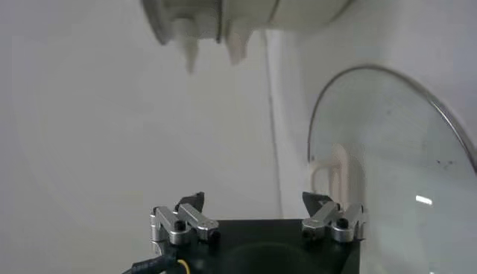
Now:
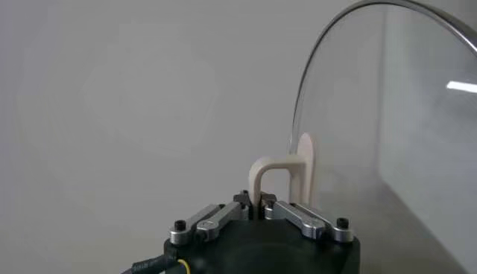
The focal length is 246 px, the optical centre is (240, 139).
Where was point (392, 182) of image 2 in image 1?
hidden
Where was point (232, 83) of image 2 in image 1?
[141, 147]
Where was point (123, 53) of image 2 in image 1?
[21, 116]
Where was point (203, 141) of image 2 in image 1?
[109, 207]
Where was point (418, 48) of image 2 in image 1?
[290, 120]
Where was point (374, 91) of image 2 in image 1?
[270, 153]
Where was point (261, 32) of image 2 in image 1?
[168, 102]
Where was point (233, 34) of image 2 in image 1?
[142, 103]
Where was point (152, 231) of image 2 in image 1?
out of view
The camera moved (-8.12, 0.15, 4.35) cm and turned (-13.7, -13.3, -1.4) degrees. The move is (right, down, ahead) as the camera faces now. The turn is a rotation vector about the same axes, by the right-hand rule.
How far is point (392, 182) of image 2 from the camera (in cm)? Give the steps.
Same point in image 1: hidden, so can't triangulate
Depth by eye ~ 54.8 cm
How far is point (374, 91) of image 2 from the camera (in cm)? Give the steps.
Same point in image 1: (270, 153)
Lens distortion: small
With the camera's turn undone = (270, 153) rotated by (13.7, 13.3, 1.4) degrees = (332, 94)
Parallax in x = 332 - 374 = -42 px
Pixels from centre = 332 - 240 = 92 px
Depth = (focal length * move right - pixels from centre * move ahead) / parallax = (246 * (-8.12) - 92 * 4.35) / (-42) = (-1997.52 - 400.2) / (-42) = -2397.72 / (-42) = 57.1 cm
